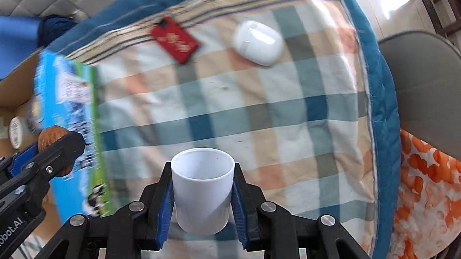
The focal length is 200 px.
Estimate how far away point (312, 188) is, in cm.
21.9
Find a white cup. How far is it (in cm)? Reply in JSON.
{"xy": [202, 188], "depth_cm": 9.2}
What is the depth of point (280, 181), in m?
0.23
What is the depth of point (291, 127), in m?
0.23
